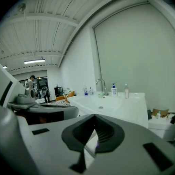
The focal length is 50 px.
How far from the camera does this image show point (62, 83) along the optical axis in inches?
146.07

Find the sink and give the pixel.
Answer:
(129, 106)

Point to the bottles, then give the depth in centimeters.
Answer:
(114, 90), 58.9 centimeters

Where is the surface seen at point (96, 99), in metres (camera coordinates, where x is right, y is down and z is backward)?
(0.130, 0.185, -0.763)

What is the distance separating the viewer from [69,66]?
6.701ft

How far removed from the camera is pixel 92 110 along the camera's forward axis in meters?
0.352

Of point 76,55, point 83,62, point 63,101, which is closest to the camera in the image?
point 83,62

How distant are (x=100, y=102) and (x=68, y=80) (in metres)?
2.014

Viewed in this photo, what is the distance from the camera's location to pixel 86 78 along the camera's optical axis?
1.183 meters

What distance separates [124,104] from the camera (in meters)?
0.374

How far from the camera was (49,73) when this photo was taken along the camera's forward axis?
3701mm

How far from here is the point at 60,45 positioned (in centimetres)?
188.7

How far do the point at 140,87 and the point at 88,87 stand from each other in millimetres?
977

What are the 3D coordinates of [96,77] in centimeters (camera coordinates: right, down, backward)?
(17.6, -19.3, -99.6)

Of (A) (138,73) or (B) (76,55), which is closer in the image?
(A) (138,73)

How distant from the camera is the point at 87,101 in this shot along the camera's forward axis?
0.718 m

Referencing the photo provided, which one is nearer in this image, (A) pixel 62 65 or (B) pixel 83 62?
(B) pixel 83 62

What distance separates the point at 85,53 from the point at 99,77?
2.243 feet

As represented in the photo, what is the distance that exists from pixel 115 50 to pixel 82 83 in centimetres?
103.6
